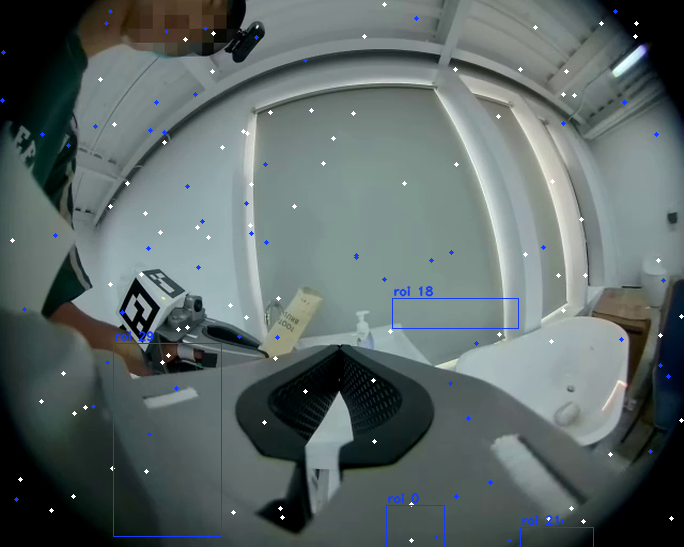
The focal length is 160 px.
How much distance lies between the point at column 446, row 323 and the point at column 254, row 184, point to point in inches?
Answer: 59 in
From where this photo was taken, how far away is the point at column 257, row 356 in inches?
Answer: 7 in
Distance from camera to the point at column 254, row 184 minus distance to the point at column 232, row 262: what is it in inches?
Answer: 7 in
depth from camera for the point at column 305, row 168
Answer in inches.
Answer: 36 in
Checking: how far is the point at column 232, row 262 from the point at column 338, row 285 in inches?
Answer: 23 in
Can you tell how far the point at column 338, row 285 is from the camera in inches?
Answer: 35 in
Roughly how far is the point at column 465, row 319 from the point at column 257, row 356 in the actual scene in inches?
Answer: 43 in
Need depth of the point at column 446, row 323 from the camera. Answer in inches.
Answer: 33 in
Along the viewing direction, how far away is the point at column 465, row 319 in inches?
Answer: 32 in
